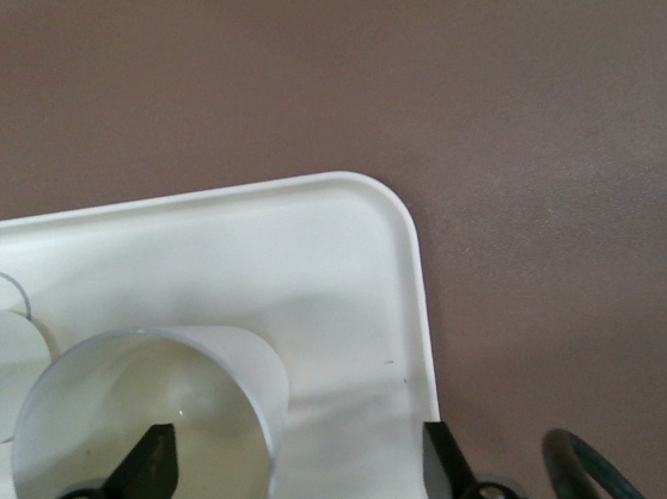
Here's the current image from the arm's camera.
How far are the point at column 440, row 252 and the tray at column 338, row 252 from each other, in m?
0.045
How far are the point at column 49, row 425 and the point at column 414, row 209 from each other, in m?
0.158
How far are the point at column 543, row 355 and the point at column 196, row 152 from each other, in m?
0.181
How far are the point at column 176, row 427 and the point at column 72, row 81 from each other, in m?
0.171
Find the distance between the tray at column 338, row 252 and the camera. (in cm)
20.7
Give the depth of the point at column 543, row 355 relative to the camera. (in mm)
201
